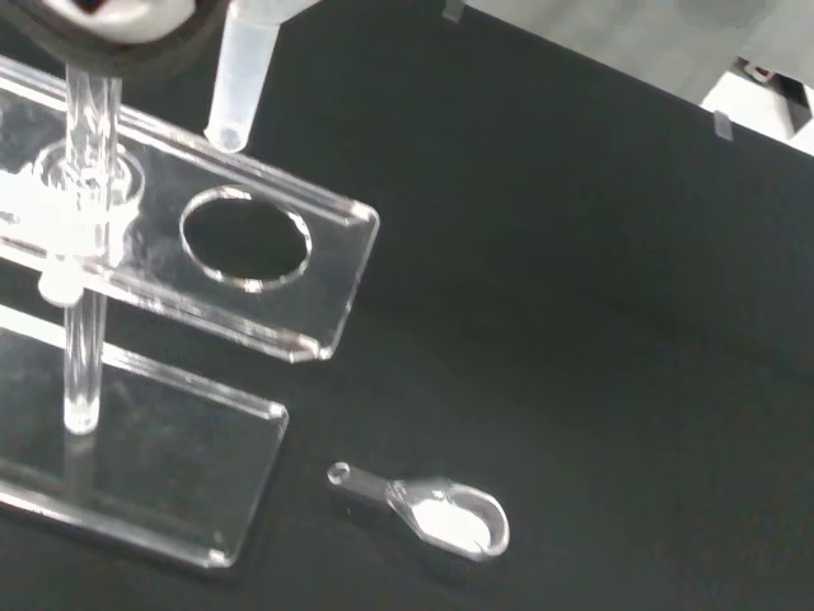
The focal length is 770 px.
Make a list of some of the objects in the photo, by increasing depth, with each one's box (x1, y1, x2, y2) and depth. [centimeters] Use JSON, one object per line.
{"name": "clear glass test tube", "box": [64, 66, 122, 434], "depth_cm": 24.2}
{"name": "clear acrylic rack", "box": [0, 57, 379, 568], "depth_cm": 26.0}
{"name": "clear plastic scoop", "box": [327, 462, 510, 561], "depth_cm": 43.9}

